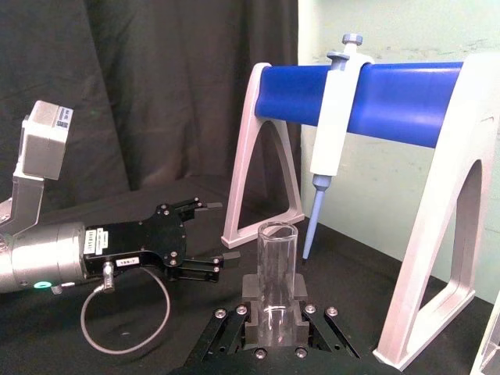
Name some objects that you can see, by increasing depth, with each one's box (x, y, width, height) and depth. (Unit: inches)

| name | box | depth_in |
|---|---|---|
| white and blue pipette | [302, 34, 71, 225] | 11.4 |
| black curtain | [0, 0, 298, 212] | 27.6 |

